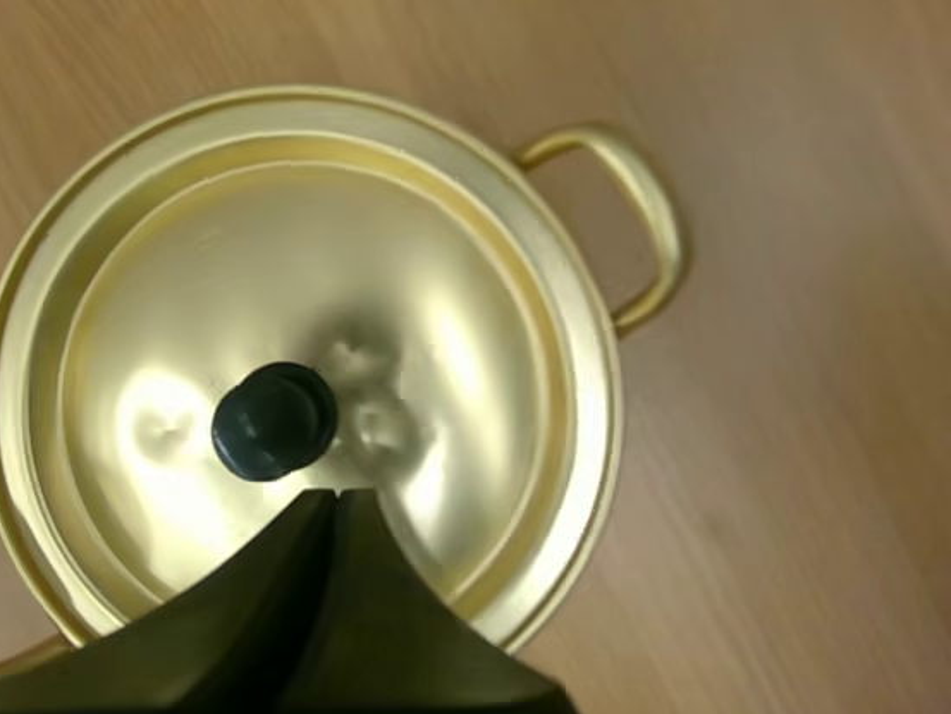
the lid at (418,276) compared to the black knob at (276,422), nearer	black knob
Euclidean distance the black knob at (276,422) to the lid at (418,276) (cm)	5.5
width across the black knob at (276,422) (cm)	3.1
